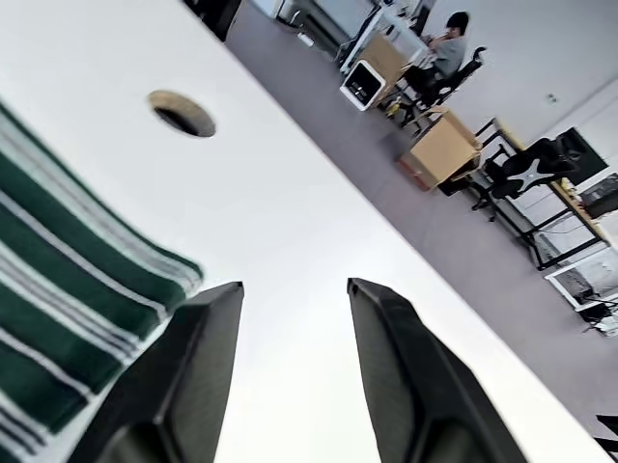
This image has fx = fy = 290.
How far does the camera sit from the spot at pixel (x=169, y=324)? 0.069 m
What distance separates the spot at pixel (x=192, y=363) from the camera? 0.060 m
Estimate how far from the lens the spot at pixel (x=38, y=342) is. 0.124 m
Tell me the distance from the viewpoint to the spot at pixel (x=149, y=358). 0.061 m
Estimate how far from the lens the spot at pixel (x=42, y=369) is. 0.120 m
